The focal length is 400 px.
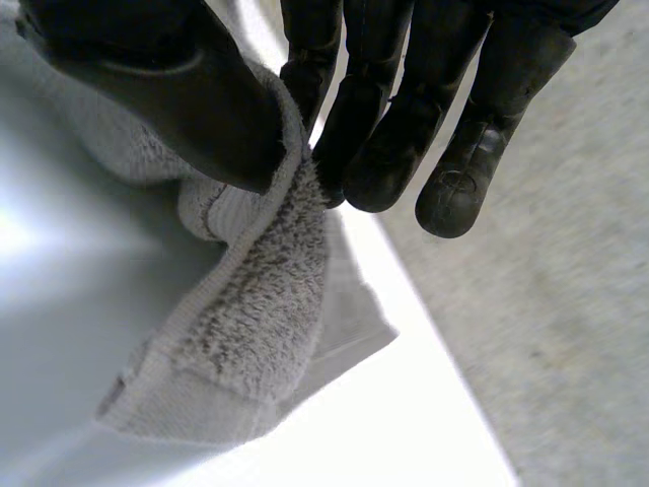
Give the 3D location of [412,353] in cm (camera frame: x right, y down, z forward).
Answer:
(11.3, 14.1, 49.6)

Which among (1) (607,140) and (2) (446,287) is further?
(2) (446,287)

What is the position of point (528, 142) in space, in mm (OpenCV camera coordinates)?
(276, -130, 527)

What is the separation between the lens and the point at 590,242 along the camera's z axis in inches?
19.73

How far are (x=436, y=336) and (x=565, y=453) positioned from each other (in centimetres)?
22.0

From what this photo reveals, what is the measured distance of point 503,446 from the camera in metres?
0.565

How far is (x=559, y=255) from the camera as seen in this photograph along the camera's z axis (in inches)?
20.41

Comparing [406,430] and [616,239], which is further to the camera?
[616,239]

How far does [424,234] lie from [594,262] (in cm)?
21.9

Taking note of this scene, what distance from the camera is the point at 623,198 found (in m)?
0.482

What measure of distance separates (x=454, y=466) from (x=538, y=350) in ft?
0.679

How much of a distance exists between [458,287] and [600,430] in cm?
24.8

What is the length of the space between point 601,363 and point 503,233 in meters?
0.202

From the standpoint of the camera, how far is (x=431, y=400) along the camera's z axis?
470mm

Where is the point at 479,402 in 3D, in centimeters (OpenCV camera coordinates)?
(23.0, 23.6, 57.7)

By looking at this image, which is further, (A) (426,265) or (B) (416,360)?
(A) (426,265)

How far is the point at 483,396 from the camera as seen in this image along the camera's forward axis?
1.883ft

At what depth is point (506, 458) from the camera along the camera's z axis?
1.842 feet

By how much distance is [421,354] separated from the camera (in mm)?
518

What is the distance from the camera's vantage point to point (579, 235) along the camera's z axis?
0.507m

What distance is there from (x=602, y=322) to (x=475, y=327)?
155 millimetres
